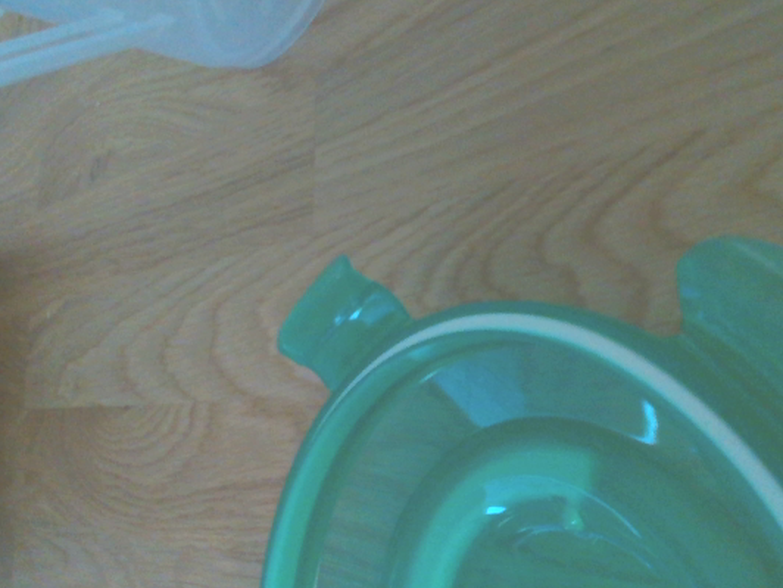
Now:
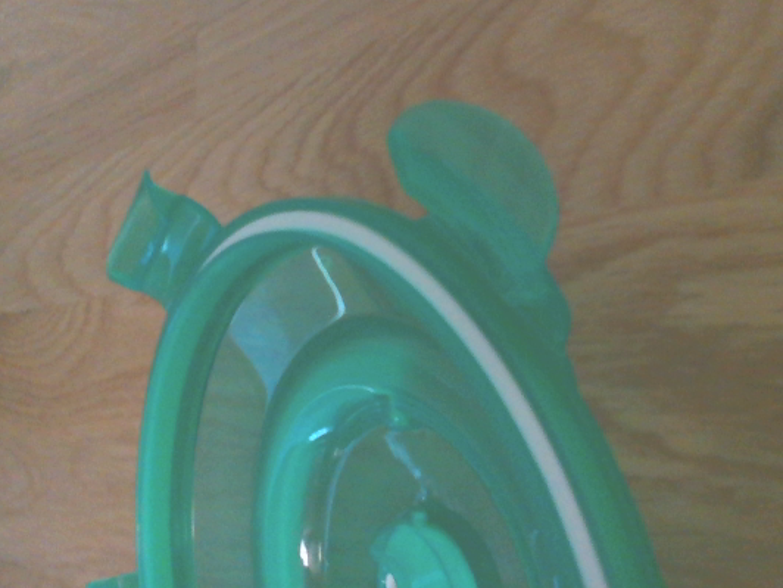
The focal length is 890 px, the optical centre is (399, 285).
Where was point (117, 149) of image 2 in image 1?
[224, 255]
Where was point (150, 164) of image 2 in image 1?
[261, 274]
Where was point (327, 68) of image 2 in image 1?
[458, 201]
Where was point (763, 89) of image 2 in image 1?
out of view
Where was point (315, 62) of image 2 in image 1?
[445, 194]
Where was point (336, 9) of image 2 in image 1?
[468, 143]
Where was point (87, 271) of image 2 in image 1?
[192, 374]
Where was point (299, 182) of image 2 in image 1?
[427, 312]
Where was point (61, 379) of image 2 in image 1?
[162, 480]
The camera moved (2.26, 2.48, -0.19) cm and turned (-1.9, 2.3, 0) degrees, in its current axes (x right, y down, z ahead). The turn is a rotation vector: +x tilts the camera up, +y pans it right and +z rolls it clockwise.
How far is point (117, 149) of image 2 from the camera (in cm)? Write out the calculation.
In image 1: (224, 255)
Lens distortion: small
Corrected for the turn = (224, 255) rotated by (1.9, -2.3, 0) degrees = (186, 225)
Parallax in y = 225 - 149 = 76 px
Pixels from centre = 225 - 285 = -60 px
Depth = (focal length * move down - pixels from centre * move ahead) / parallax = (890 * 2.48 - (-60) * (-0.19)) / 76 = (2207.2 - 11.4) / 76 = 2195.8 / 76 = 28.9 cm
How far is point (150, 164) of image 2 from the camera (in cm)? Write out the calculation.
In image 1: (261, 274)
Lens distortion: small
Corrected for the turn = (261, 274) rotated by (1.9, -2.3, 0) degrees = (224, 244)
Parallax in y = 244 - 164 = 80 px
Pixels from centre = 244 - 285 = -41 px
Depth = (focal length * move down - pixels from centre * move ahead) / parallax = (890 * 2.48 - (-41) * (-0.19)) / 80 = (2207.2 - 7.79) / 80 = 2199.41 / 80 = 27.5 cm
